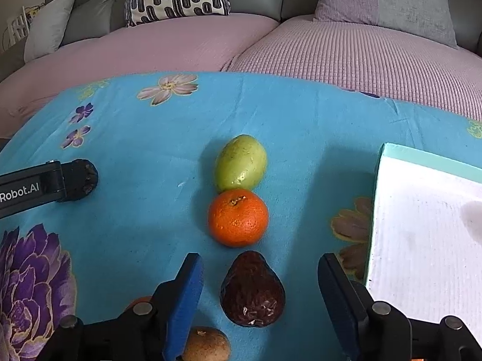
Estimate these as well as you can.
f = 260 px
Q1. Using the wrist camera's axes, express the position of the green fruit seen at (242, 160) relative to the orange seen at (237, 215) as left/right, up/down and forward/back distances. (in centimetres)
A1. 0.1 centimetres to the right, 3.6 centimetres up, 2.8 centimetres forward

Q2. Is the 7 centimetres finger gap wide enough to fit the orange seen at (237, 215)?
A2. yes

